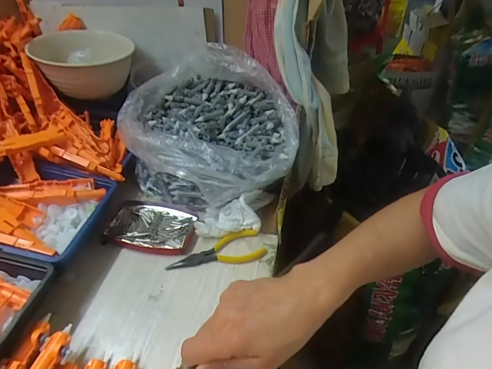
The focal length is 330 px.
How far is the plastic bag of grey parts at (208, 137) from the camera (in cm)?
53.0
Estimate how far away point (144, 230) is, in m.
0.459
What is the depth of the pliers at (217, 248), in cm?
42.8
